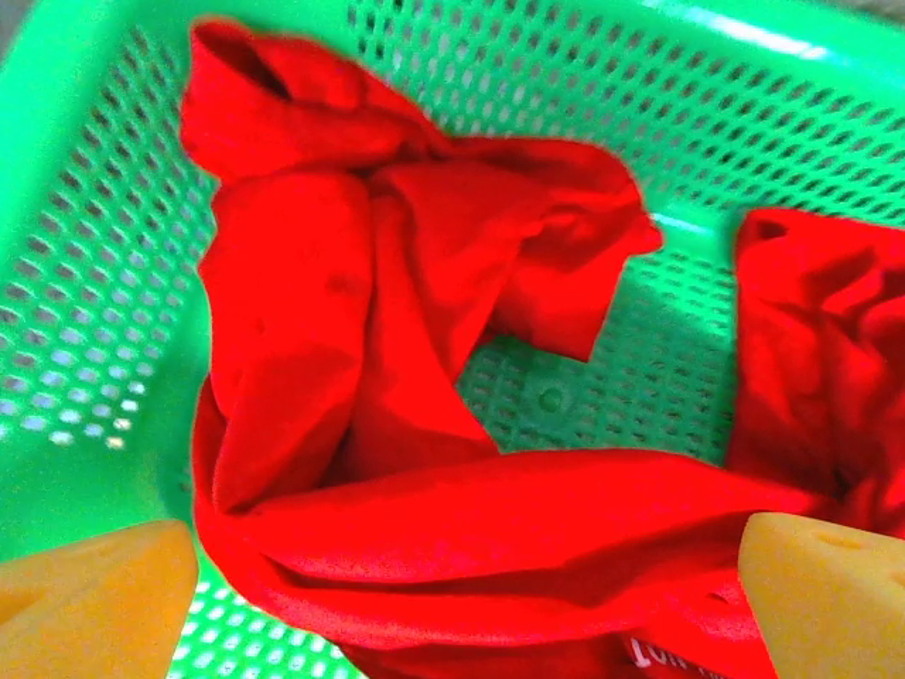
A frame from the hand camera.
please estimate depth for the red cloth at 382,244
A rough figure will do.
Maybe 18 cm.

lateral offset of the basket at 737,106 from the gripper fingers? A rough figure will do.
About 10 cm to the right.

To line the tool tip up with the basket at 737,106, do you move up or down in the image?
The answer is up.

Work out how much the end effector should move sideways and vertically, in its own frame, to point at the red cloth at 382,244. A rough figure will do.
The gripper should go 3 cm to the left and 2 cm up.

